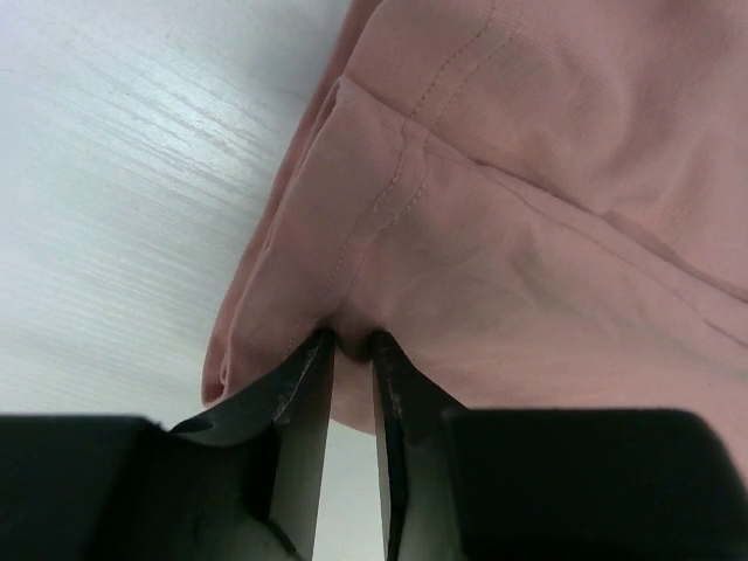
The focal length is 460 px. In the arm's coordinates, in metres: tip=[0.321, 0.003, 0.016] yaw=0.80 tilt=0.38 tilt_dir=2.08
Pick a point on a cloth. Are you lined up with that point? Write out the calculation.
Cloth: pixel (510, 189)
Where the gripper would land: (352, 340)
Gap right in the image ≈ 0.042 m
Gap up in the image ≈ 0.051 m
Image right, in the arm's axes = (cos(yaw), sin(yaw)) = (cos(0.80), sin(0.80)) = (0.697, 0.717)
Image up, in the arm's axes = (-sin(yaw), cos(yaw)) = (-0.717, 0.697)
Move = gap right × image right + gap up × image up = 0.042 × (0.697, 0.717) + 0.051 × (-0.717, 0.697) = (-0.007, 0.066) m
Goal = tip + move = (0.321, 0.003) + (-0.007, 0.066) = (0.314, 0.069) m
Length of the move = √((-0.007)² + 0.066²) = 0.066 m
Lined up (within 0.02 m)? 0.066 ≥ 0.02, so no
